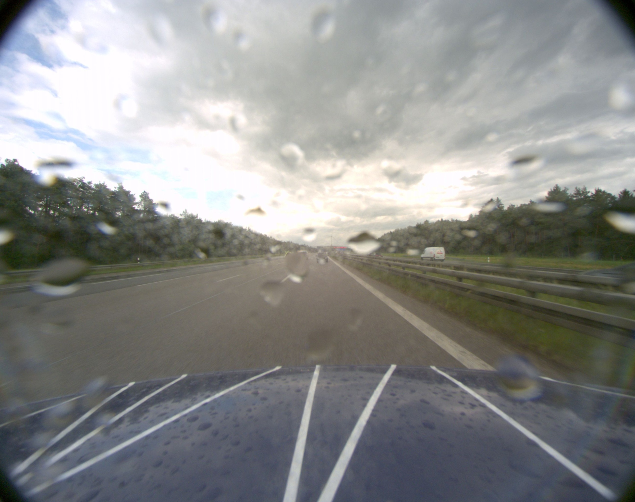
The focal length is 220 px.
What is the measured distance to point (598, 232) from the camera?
3869cm

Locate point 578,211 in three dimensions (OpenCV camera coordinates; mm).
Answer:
(49372, -7890, 42332)

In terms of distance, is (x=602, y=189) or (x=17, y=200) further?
(x=602, y=189)

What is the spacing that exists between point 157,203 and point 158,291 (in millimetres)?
47607

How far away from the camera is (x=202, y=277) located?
1584 centimetres

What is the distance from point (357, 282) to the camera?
11560 mm

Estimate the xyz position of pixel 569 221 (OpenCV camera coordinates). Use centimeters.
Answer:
(4932, -621, 4383)

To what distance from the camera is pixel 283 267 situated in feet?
80.0

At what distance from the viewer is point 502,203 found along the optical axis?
78289 mm

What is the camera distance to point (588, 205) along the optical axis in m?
39.8

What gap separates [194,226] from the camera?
2657 inches

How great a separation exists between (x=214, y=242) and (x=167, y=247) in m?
24.9

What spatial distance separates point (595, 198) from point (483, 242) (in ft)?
109

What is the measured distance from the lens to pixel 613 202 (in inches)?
1655

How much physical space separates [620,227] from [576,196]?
11425 mm

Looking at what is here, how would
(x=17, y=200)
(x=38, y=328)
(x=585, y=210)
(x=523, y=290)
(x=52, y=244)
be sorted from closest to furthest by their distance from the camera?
(x=38, y=328)
(x=523, y=290)
(x=17, y=200)
(x=52, y=244)
(x=585, y=210)

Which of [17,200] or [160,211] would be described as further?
[160,211]

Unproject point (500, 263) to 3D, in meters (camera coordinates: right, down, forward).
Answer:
(30.08, 1.63, 36.98)

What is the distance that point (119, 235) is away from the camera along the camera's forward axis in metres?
34.3

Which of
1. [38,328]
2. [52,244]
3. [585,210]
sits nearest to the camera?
[38,328]

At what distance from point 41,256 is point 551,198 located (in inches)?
3187

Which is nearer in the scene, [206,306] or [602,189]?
[206,306]

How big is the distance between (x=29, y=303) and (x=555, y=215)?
74.1m
